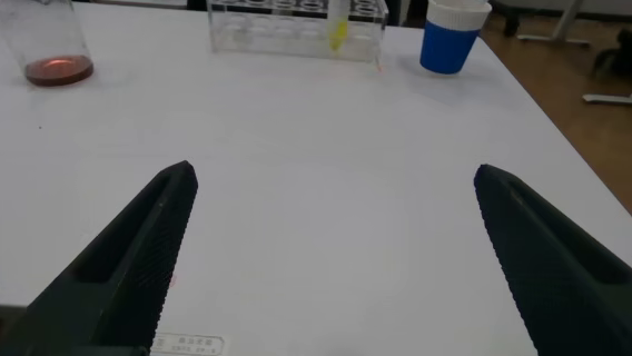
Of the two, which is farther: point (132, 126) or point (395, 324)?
point (132, 126)

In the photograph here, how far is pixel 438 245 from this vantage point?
28.1 centimetres

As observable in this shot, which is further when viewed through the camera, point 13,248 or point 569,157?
point 569,157

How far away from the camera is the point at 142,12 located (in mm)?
607

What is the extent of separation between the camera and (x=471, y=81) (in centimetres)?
50.0

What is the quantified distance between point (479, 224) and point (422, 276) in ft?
0.264

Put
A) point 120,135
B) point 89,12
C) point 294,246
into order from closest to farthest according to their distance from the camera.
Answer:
point 294,246 → point 120,135 → point 89,12

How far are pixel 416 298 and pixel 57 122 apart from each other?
38.1cm

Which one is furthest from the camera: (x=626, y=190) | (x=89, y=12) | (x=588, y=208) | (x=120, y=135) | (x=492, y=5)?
(x=492, y=5)

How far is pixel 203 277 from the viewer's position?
244 mm

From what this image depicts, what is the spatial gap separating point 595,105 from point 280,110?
7.614 ft

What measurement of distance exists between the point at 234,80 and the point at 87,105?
0.168 metres

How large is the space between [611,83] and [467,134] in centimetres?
256.4

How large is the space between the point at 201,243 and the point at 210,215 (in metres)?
0.029

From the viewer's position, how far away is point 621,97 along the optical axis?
2153mm

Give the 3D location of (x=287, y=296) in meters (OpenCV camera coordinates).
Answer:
(-0.019, 0.079, 0.238)

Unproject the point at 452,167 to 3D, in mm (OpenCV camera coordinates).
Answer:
(134, -10, 358)

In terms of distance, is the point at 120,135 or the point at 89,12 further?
the point at 89,12

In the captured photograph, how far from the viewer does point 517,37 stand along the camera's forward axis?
2.760 m

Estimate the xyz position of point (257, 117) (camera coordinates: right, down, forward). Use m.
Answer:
(-0.064, -0.066, 0.399)

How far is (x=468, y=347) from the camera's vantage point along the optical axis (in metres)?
0.221

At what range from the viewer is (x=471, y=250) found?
0.280 m

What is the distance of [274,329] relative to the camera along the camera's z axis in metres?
0.220
